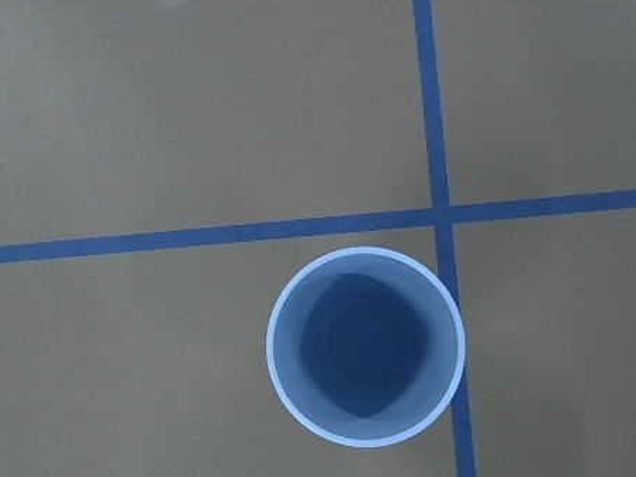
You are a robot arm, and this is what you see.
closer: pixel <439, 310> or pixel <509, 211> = pixel <439, 310>
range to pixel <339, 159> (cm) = 37.9
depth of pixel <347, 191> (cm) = 37.6
